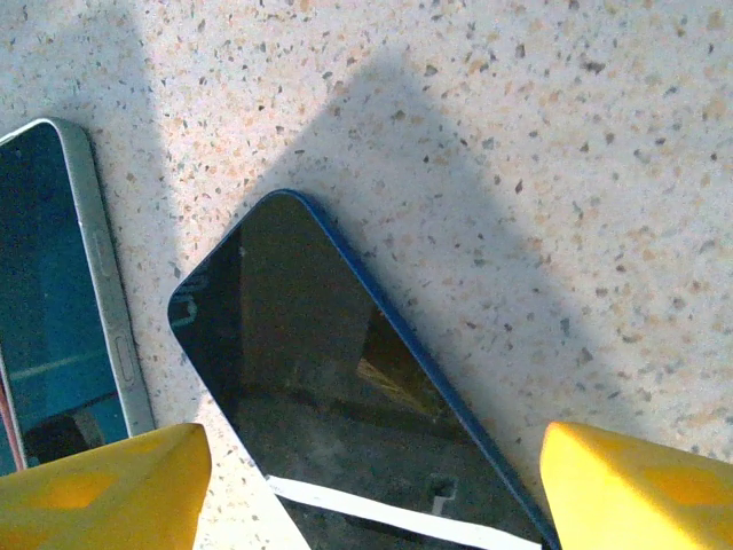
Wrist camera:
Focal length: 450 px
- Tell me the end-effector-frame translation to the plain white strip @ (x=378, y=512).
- 0.2 cm right, then 5.0 cm down, then 2.1 cm forward
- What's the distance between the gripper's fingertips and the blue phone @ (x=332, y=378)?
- 4.4 cm
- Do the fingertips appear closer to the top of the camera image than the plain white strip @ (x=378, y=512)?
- yes
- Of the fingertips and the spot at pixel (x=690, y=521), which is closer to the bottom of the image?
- the spot at pixel (x=690, y=521)
